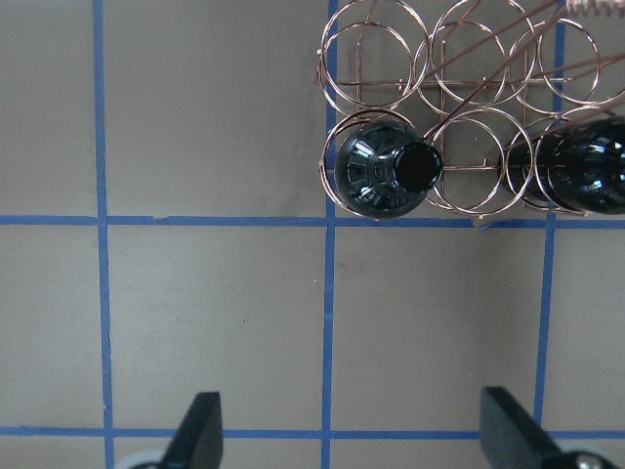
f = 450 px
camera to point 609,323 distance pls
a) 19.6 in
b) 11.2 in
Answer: a) 19.6 in
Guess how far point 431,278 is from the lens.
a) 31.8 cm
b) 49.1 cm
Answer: b) 49.1 cm
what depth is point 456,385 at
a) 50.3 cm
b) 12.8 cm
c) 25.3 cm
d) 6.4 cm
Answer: a) 50.3 cm
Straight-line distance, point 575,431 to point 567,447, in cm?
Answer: 2.1 cm
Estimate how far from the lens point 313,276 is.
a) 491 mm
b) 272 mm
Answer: a) 491 mm
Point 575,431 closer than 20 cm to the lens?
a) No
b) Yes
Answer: a) No
